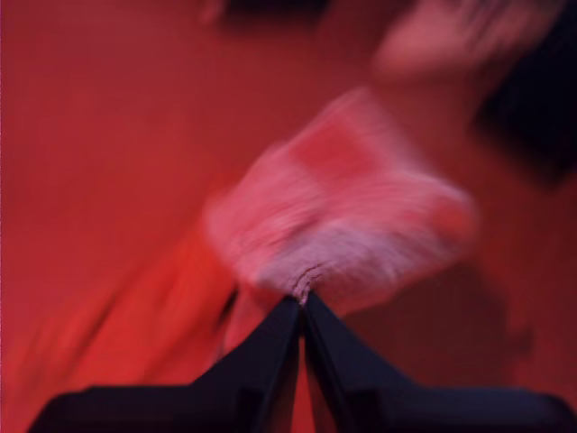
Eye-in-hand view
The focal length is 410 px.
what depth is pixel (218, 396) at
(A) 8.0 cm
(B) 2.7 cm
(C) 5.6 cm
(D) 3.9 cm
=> C
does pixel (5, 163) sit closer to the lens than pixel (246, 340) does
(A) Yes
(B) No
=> B
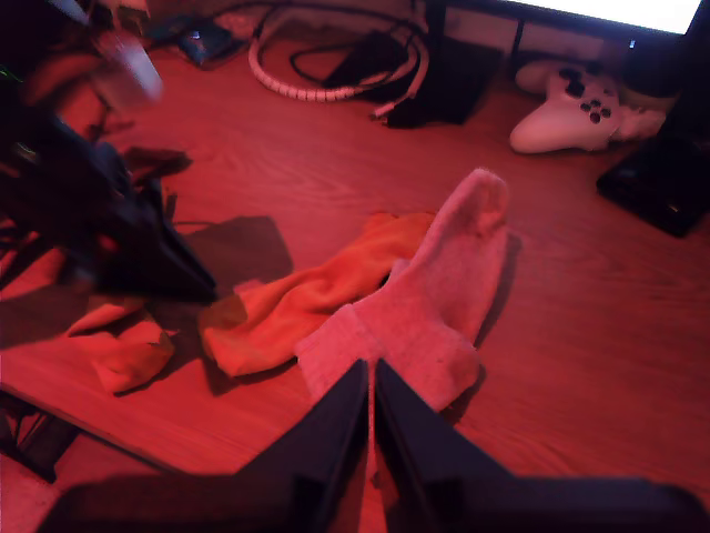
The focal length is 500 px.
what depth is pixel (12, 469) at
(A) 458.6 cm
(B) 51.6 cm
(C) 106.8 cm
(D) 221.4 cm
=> C
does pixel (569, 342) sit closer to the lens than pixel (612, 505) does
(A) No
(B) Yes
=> A
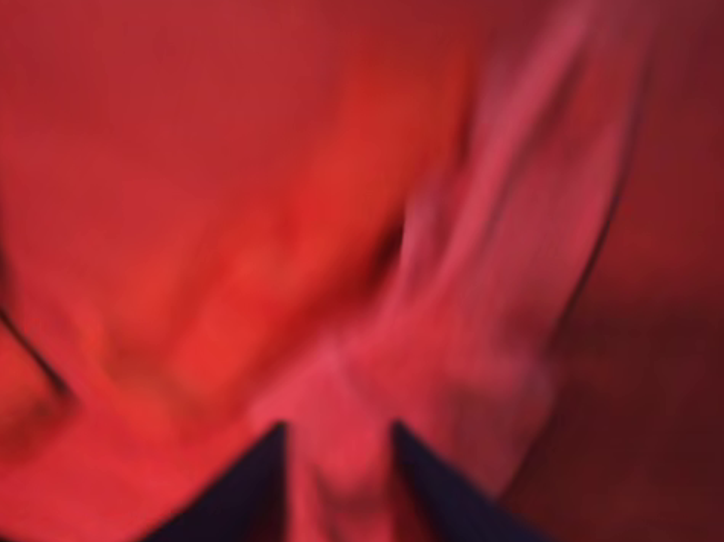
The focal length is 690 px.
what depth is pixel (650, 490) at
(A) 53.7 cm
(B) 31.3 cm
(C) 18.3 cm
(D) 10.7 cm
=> B
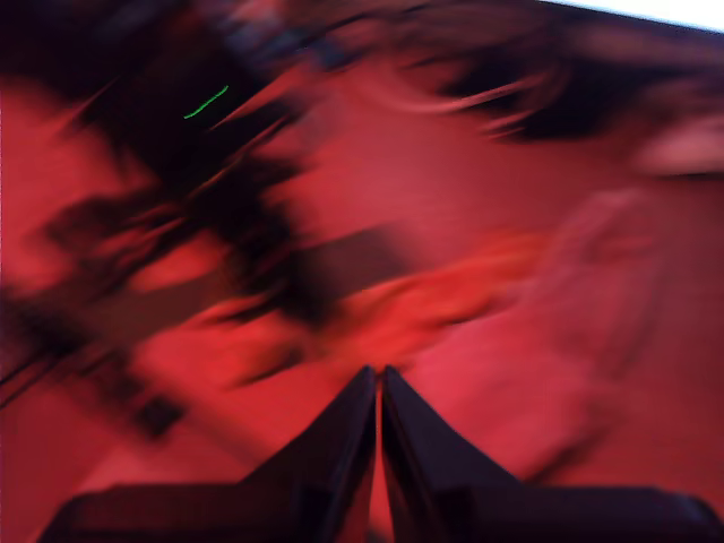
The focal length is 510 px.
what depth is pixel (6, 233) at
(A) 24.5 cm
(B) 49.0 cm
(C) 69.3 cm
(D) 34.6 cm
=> B
